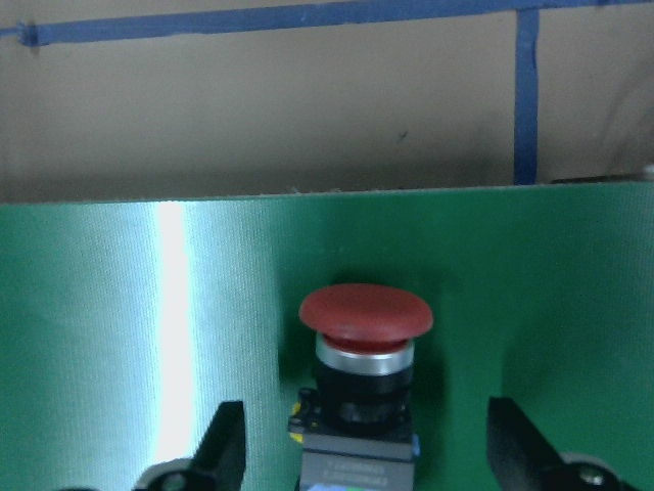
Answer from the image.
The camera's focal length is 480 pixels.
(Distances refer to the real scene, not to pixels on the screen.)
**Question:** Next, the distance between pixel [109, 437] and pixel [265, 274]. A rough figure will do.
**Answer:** I get 8 cm.

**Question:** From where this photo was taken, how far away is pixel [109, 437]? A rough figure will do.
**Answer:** Approximately 17 cm.

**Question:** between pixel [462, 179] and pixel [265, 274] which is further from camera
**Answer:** Pixel [462, 179] is deeper.

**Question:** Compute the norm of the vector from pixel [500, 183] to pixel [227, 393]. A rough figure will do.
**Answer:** Looks like 15 cm.

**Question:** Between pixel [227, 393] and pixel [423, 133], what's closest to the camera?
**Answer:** Pixel [227, 393] is closer.

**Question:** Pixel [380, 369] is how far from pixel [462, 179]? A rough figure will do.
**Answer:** Around 12 cm, point to point.

